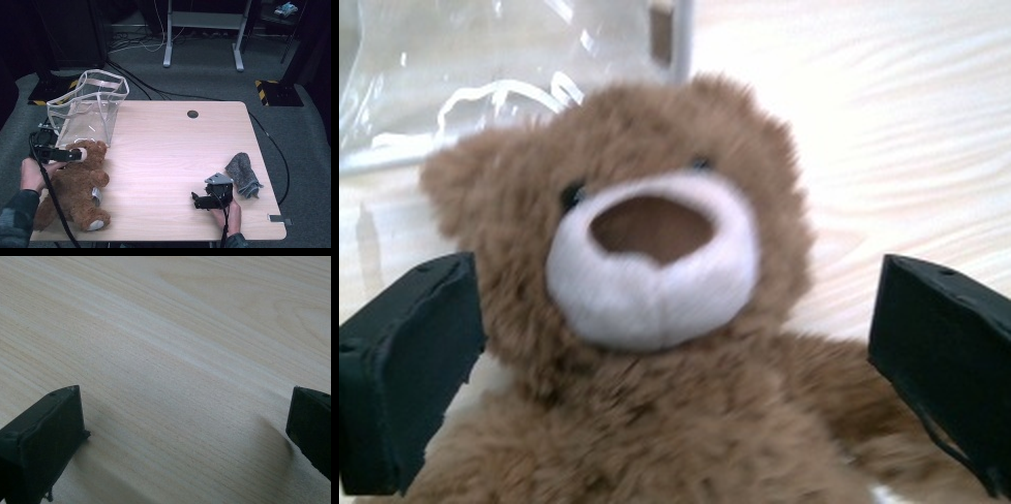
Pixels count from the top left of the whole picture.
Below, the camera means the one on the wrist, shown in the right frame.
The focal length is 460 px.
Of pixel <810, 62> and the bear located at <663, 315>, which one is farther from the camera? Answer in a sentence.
Given the bear located at <663, 315> and pixel <810, 62>, the farther one from the lens is pixel <810, 62>.
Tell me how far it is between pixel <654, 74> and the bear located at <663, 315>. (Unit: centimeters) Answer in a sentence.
The segment joining pixel <654, 74> and the bear located at <663, 315> has a length of 18.1 cm.
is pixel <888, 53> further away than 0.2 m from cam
yes
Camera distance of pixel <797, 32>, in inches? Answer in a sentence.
Measured from the camera, pixel <797, 32> is 12.3 in away.
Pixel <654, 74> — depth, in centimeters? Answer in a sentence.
Pixel <654, 74> lies at roughly 28.0 cm from the camera.
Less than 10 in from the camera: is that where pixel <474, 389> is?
yes
